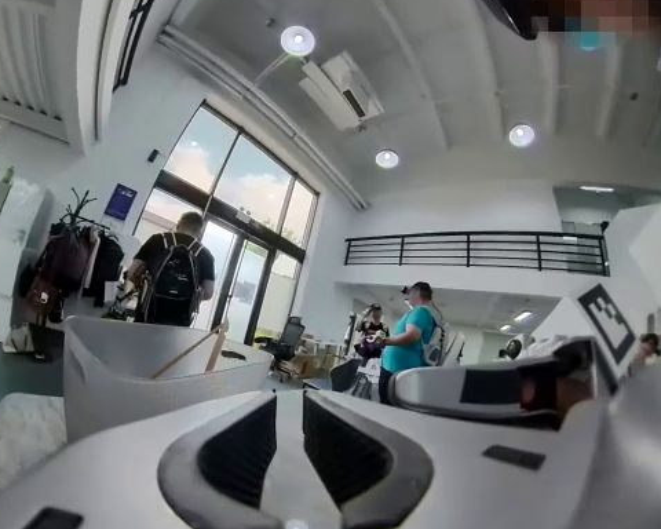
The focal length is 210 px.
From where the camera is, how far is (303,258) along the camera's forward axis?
5.119 m

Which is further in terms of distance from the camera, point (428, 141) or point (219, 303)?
point (428, 141)

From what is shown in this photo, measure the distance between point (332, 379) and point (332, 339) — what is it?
3.937 m

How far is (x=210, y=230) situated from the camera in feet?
10.497

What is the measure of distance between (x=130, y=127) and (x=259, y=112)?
2.429 meters

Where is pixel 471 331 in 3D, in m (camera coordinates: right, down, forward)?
(4.737, 2.052, 6.259)

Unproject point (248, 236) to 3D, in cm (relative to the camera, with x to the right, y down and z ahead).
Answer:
(-156.5, -57.6, 380.3)

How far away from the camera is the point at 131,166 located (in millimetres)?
1889

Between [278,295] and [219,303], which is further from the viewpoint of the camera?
[278,295]

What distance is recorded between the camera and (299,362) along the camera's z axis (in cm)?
362.0

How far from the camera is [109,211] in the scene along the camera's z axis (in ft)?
5.499

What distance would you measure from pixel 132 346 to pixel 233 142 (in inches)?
173.37

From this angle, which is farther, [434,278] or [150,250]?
[434,278]

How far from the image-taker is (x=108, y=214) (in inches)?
65.44

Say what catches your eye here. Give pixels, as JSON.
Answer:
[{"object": "container", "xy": [121, 379]}, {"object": "hanger", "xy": [186, 356]}]

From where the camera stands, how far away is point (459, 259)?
4431 millimetres

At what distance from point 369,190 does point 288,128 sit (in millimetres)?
3191

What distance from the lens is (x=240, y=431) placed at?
7.4 cm
